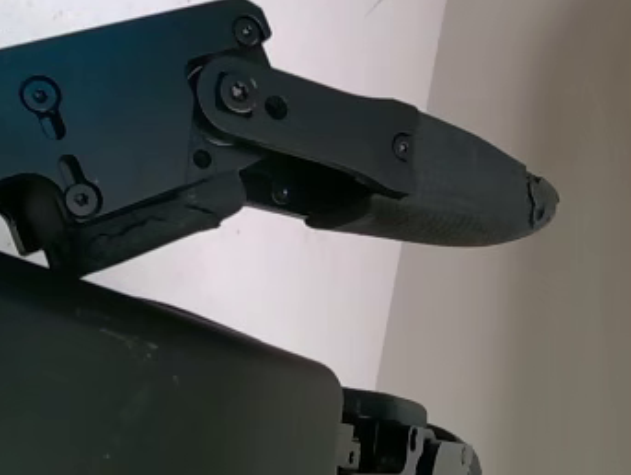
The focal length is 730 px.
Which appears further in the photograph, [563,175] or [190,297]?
[563,175]

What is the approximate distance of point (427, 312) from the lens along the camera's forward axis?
81.8cm

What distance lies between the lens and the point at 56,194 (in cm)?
7.7

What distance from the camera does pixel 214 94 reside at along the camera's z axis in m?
0.086

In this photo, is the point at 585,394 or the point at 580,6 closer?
the point at 585,394

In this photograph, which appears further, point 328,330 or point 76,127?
point 328,330

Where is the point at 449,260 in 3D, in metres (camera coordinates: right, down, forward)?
(0.153, 0.025, 0.840)

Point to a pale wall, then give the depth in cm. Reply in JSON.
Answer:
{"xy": [571, 19], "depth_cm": 95.2}

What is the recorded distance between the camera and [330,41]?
0.517m

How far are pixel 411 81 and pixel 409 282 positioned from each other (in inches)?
9.20

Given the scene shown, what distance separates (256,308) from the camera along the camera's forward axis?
0.427 metres

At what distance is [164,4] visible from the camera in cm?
32.0

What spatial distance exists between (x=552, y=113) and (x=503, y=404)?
36.8 centimetres

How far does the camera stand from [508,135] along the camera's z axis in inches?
35.41

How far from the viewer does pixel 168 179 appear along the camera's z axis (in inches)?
3.29

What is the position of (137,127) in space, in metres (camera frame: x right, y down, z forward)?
(-0.020, -0.013, 0.082)

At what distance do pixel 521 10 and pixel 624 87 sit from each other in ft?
0.614
